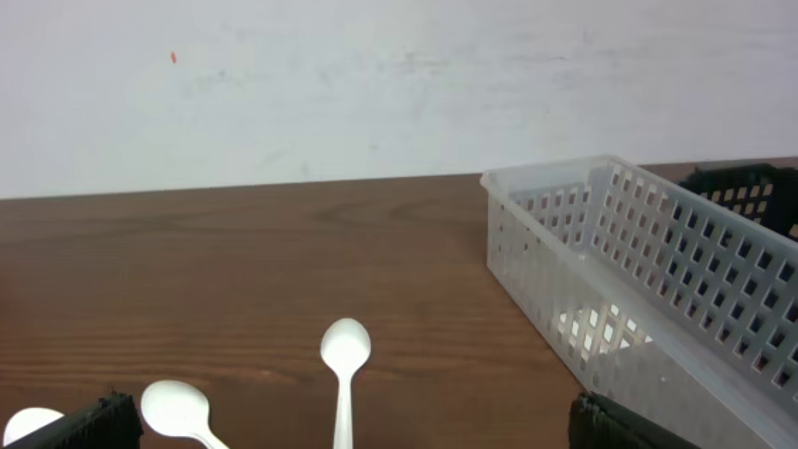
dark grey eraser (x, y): no dark grey eraser visible
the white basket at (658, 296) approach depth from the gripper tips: 23.0cm
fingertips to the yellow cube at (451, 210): yellow cube not found
